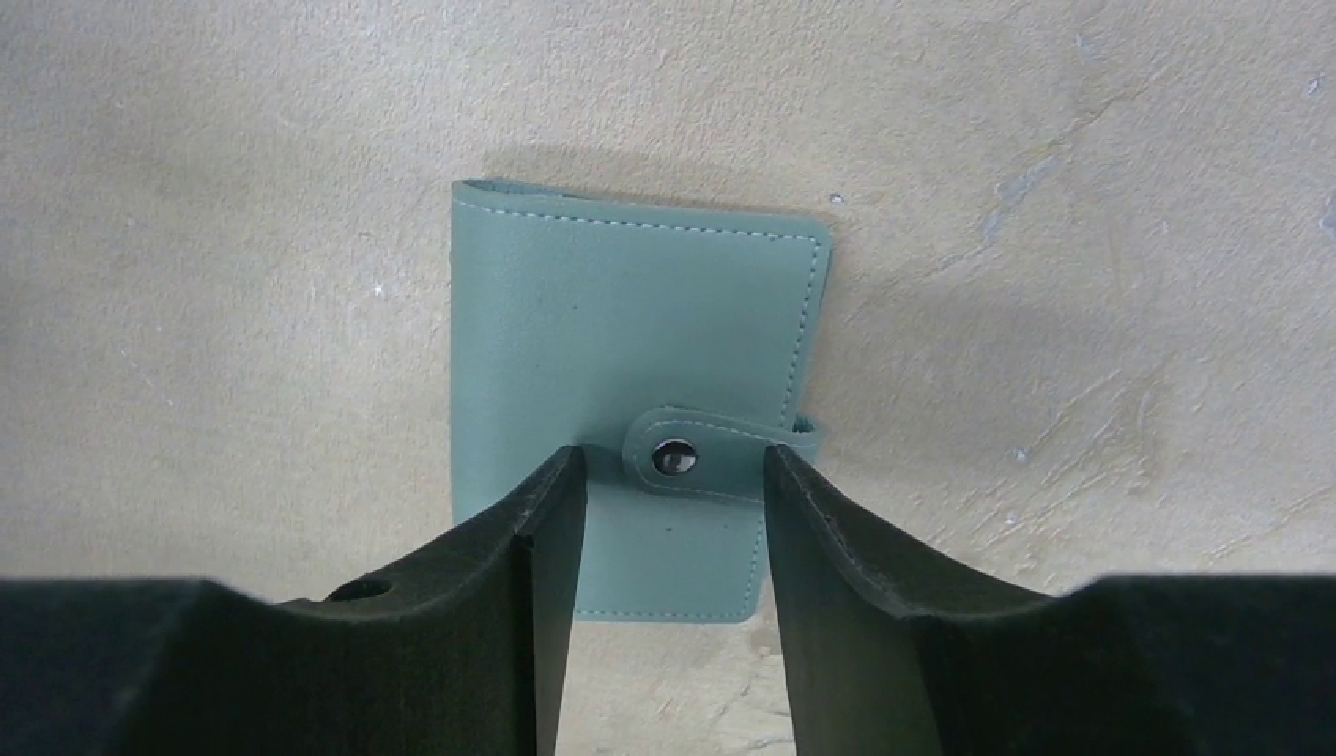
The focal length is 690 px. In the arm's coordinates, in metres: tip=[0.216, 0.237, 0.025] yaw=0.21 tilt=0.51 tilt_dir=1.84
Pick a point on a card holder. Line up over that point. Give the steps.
Card holder: at (637, 307)
Where the gripper would land: (674, 448)
Gap right in the picture: about -0.007 m
Gap up in the picture: about 0.032 m
Picture right, in the arm's axes = (cos(yaw), sin(yaw)) = (cos(0.21), sin(0.21)) = (0.978, 0.208)
Picture up, in the arm's axes = (-sin(yaw), cos(yaw)) = (-0.208, 0.978)
Move = gap right * picture right + gap up * picture up = -0.007 * (0.978, 0.208) + 0.032 * (-0.208, 0.978) = (-0.014, 0.030) m
Target = tip + move = (0.216, 0.237) + (-0.014, 0.030) = (0.202, 0.267) m
Length of the move = sqrt((-0.014)^2 + 0.030^2) = 0.033 m
Lined up already (within 0.02 m)? 0.033 >= 0.02, so no
